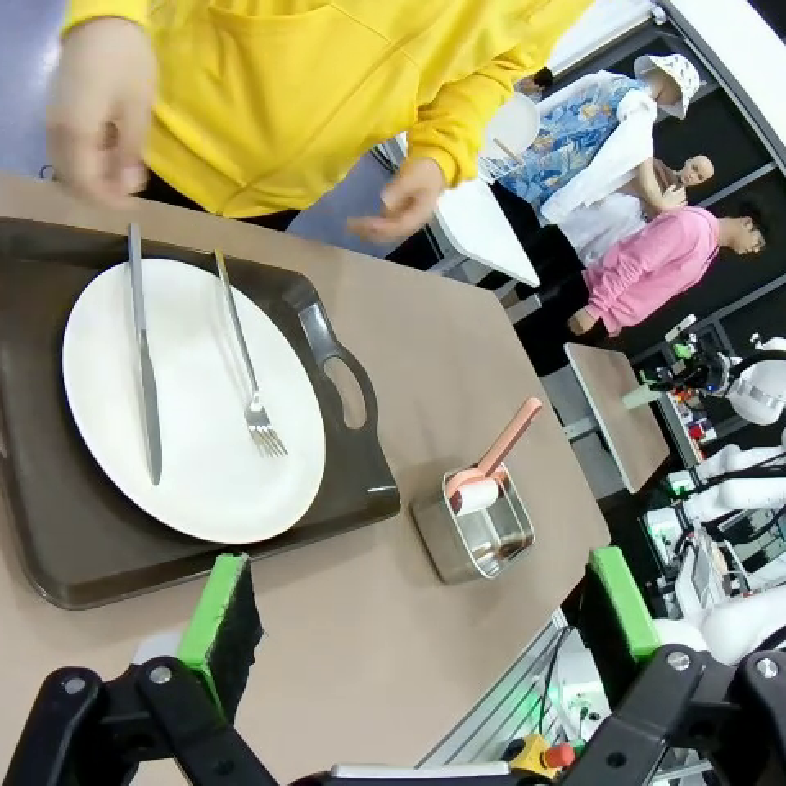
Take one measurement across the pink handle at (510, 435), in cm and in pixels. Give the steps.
Real size: about 10.8 cm
Endpoints: (482, 473), (538, 398)
Size in the image = sqrt((538 - 482)^2 + (473 - 398)^2) = 94 px
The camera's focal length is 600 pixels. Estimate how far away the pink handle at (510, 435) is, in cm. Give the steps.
Depth = focal length * real size / size in the image = 600 * 10.8 / 94 = 68.9 cm
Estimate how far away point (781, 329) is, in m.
3.429
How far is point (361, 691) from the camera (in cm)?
46.9
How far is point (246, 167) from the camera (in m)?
0.638
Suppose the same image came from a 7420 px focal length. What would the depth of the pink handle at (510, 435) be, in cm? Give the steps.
Depth = focal length * real size / size in the image = 7420 * 10.8 / 94 = 852.5 cm
